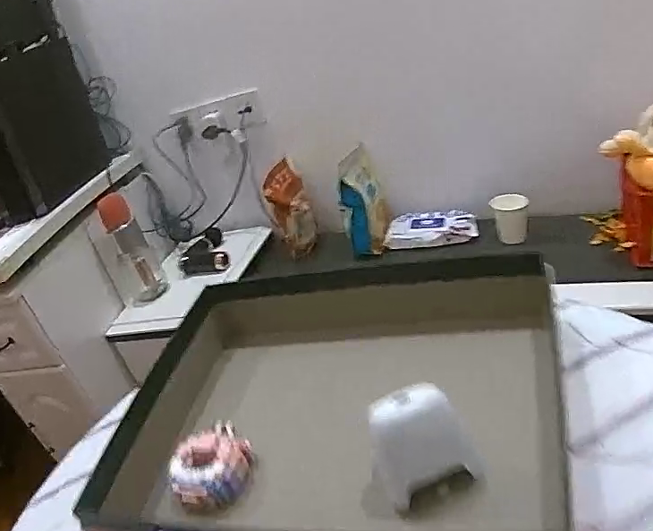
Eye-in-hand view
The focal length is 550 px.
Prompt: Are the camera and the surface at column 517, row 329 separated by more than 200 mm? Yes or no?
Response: yes

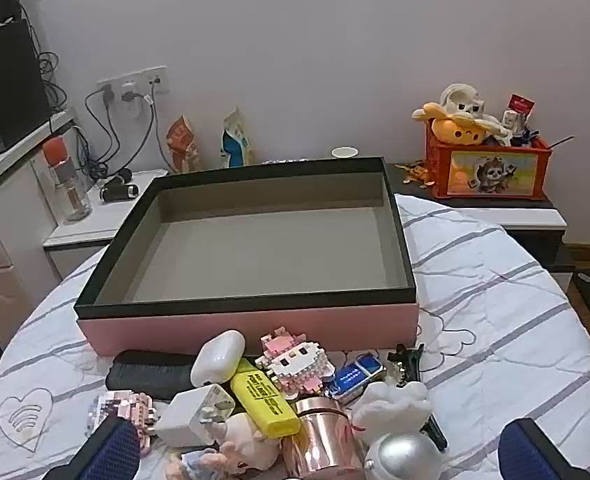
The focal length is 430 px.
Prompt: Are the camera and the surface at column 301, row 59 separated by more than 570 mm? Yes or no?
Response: yes

